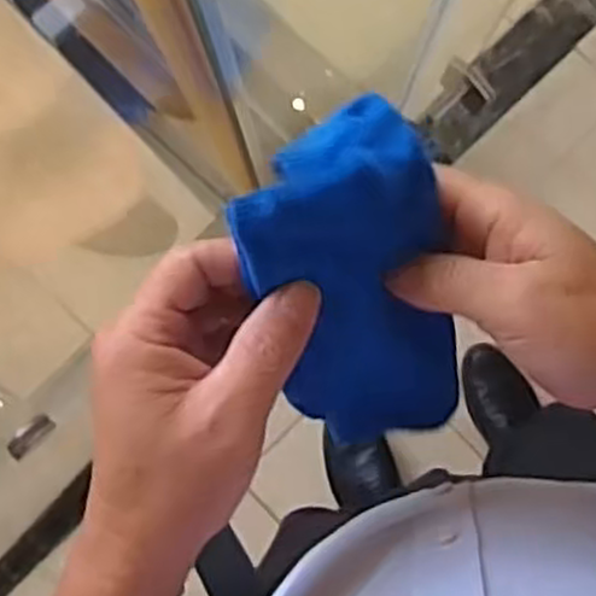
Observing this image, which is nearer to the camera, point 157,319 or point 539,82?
point 157,319

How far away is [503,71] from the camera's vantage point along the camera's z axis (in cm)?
136.8

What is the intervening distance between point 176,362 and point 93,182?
3.759 feet

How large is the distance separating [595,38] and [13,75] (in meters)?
0.94

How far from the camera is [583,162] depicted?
4.584 feet

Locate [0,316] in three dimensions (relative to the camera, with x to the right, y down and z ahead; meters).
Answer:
(-0.452, 0.027, 1.416)

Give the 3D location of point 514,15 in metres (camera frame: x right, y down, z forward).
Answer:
(0.352, -0.460, 1.429)

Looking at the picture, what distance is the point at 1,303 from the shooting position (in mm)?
1418

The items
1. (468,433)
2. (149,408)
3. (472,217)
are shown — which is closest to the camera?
(149,408)

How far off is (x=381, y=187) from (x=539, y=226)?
0.237 feet

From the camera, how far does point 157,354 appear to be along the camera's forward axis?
0.35 metres

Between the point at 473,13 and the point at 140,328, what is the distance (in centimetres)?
127.0

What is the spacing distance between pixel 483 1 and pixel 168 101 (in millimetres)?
542

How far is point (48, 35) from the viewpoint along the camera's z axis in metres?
1.50

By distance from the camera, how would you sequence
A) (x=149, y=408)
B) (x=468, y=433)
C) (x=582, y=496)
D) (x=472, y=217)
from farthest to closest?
(x=468, y=433) → (x=582, y=496) → (x=472, y=217) → (x=149, y=408)

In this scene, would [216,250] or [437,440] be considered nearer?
[216,250]

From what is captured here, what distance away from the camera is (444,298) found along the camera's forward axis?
37.4cm

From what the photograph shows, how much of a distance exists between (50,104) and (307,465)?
2.273ft

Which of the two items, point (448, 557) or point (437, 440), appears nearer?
point (448, 557)

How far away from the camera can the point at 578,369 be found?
0.36m

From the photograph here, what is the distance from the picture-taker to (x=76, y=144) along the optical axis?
1.44m

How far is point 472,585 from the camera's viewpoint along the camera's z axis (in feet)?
1.18

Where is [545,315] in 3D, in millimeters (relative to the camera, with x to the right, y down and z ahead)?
(99, 7, 357)
